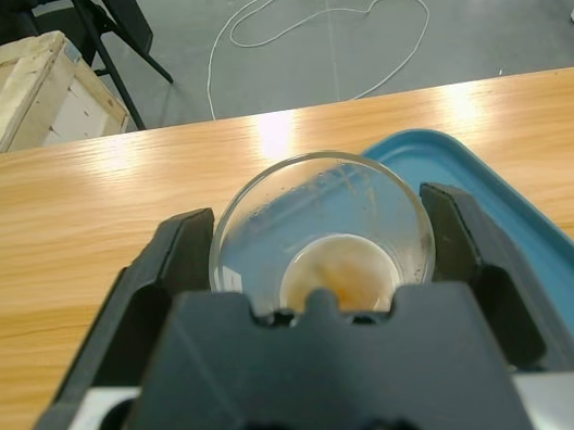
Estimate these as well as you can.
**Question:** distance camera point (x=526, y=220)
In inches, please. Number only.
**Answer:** 7.1

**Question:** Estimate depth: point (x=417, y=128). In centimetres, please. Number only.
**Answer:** 21.6

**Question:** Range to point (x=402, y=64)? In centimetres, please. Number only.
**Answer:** 135.5

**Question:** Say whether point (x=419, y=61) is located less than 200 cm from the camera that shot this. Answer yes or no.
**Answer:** yes

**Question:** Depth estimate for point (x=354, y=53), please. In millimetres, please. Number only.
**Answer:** 1453

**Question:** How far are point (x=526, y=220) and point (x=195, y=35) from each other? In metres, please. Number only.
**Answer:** 1.987

